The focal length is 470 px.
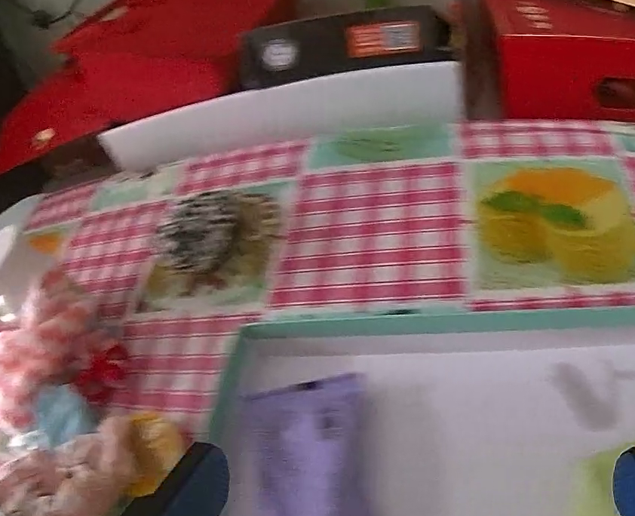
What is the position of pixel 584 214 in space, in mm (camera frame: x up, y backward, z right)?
(31, -259, 167)

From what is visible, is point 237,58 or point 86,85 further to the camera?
point 86,85

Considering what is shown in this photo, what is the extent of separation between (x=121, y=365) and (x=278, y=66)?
11.39 inches

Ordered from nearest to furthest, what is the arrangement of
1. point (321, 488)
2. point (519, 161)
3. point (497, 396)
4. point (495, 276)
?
point (321, 488) < point (497, 396) < point (495, 276) < point (519, 161)

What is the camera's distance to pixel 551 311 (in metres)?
0.195

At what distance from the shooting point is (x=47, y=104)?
1.956 ft

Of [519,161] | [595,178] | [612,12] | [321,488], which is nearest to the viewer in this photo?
[321,488]

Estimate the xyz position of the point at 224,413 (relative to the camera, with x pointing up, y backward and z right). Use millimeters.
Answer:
(-75, -219, -49)

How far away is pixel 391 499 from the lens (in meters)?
0.186

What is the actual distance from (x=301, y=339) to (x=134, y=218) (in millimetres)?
240

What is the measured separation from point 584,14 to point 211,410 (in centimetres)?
50.3

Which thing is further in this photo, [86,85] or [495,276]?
[86,85]

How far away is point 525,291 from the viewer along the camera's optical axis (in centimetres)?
23.8

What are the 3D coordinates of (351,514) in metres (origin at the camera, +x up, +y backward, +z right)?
(-0.106, -0.172, 0.011)

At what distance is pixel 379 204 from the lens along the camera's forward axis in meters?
0.317

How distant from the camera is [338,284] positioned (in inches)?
11.07

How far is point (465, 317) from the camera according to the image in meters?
0.209

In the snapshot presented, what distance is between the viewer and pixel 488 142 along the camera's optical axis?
0.327 m

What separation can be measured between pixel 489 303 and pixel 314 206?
148 millimetres

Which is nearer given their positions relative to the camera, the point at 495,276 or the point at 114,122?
the point at 495,276

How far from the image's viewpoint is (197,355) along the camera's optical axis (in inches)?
11.07

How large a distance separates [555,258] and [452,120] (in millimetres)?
201

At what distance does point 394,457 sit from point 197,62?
1.293ft
